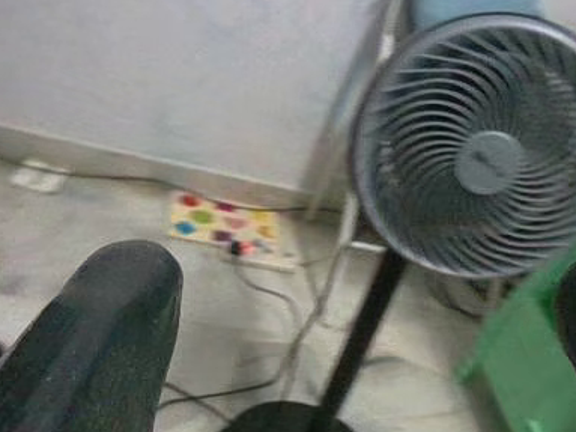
Could you check if the spot at pixel column 142, row 292 is closer to the camera than 1 in? True or false? false
Given the spot at pixel column 409, row 247 and the spot at pixel column 230, row 217, return the one farther from the camera. the spot at pixel column 230, row 217
Could you estimate how far the spot at pixel column 572, row 71 is from the camera? 21.3 in
The spot at pixel column 465, row 365 — depth? 50.9 in
How far is the spot at pixel column 142, row 292 located from the spot at pixel column 230, row 217? 57.8 in
Is the spot at pixel column 372, row 197 nearer to the point the photo was taken from than the spot at pixel column 482, row 351? True or false? true
Checking: how far is the spot at pixel column 465, row 365 from the spot at pixel column 372, row 197? 32.5 in
